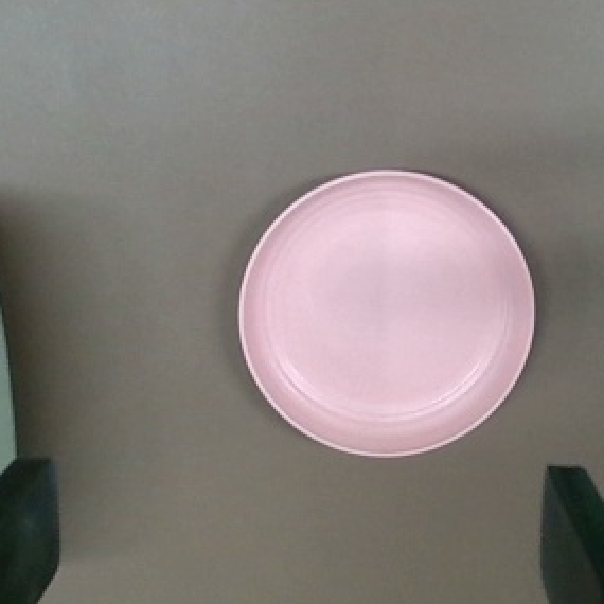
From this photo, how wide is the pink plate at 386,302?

20.1 centimeters.

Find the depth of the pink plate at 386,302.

57.4 centimeters.

